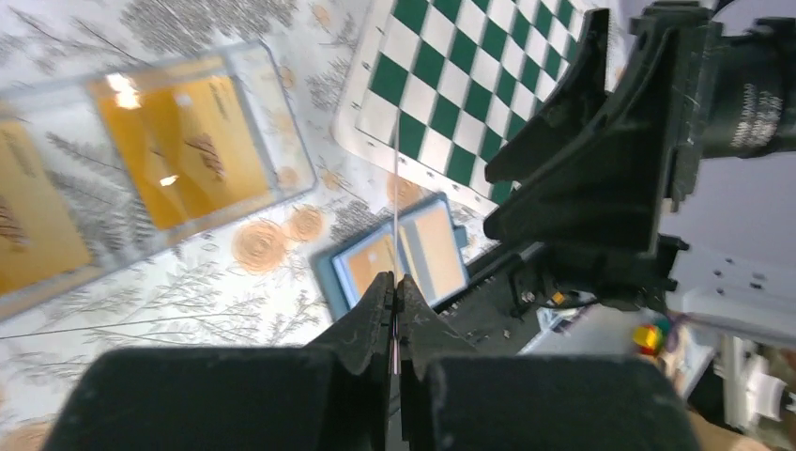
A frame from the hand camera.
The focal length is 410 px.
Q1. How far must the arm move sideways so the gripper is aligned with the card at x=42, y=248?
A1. left by 204 millimeters

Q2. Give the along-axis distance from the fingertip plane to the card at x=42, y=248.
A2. 58 millimeters

